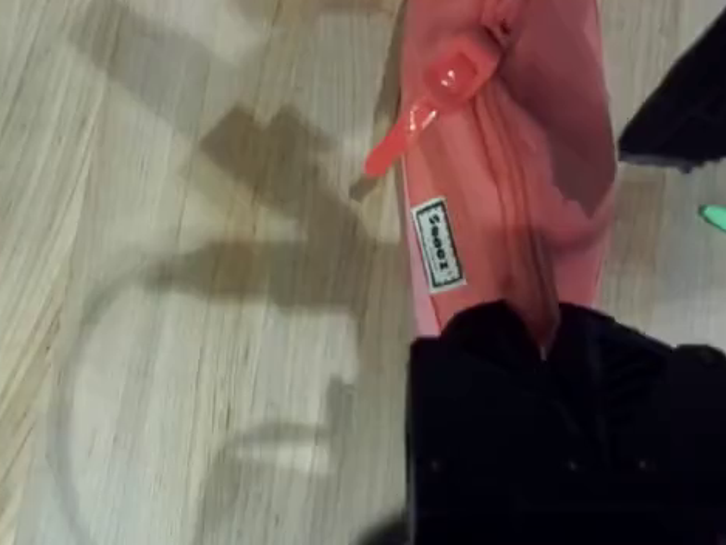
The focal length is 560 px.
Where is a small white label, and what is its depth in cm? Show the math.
Pixel: (445, 271)
Endpoints: (426, 203), (448, 288)
Apparent size = √((448 − 426)² + (288 − 203)²) = 88 px
Physical size ≈ 3.2 cm
Distance = focal length × physical size ÷ apparent size = 560 × 3.2 ÷ 88 = 20.4 cm
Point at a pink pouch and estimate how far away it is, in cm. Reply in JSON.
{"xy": [499, 137], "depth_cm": 18.1}
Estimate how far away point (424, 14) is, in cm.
20.6
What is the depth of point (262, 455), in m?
0.256
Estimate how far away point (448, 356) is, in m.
0.160
